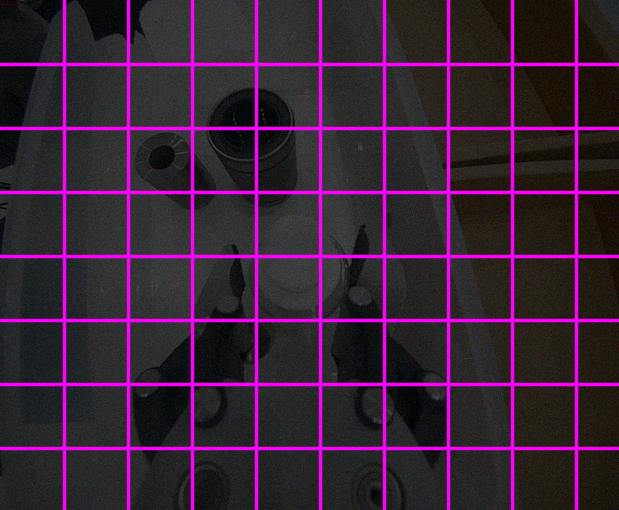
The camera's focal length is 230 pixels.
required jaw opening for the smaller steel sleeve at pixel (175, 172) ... 4 cm
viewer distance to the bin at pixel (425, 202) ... 10 cm
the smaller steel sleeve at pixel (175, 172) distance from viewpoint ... 15 cm
